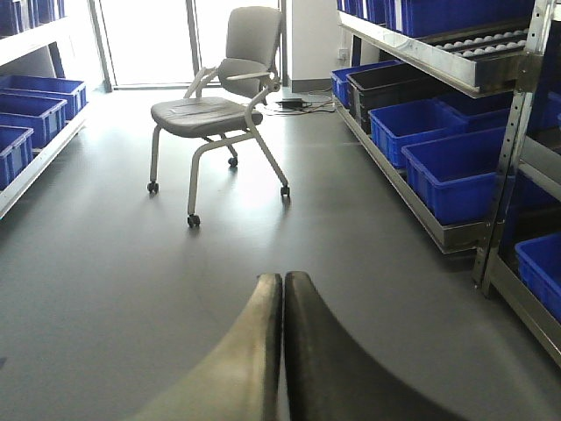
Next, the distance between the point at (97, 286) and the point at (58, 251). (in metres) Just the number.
0.35
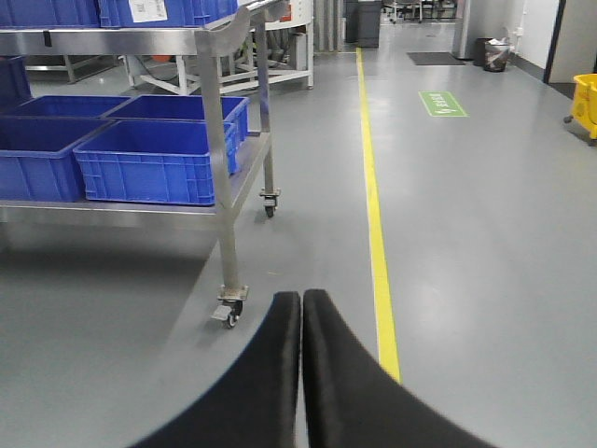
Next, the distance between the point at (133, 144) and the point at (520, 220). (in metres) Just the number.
1.61
